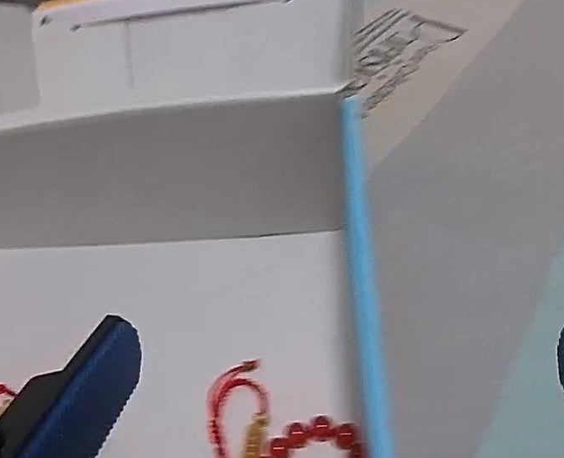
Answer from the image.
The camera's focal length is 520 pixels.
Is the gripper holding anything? No, the gripper's jaws are open and don't appear to be holding anything.
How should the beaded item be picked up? Pinch it gently by the beads.
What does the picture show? A gripper is above an open white box with a blue edge, with red bracelets lying inside, one of them beaded.
depth from camera for the gold charm at (254, 445)
Give it in cm. Just the number. 27.9
